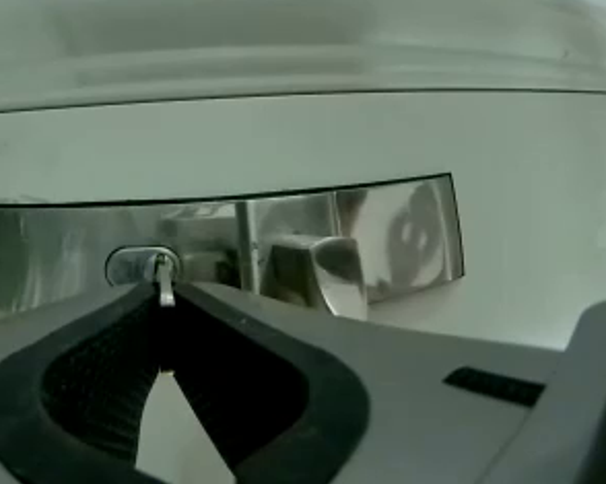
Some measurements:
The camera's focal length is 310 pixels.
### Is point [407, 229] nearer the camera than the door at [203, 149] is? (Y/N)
N

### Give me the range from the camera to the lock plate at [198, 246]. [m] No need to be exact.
0.15 meters

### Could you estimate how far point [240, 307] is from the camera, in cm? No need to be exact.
10 centimeters

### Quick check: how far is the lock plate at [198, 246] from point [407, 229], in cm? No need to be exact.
12 centimeters

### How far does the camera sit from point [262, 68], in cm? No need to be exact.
16 centimeters

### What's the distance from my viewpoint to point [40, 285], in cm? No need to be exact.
12 centimeters

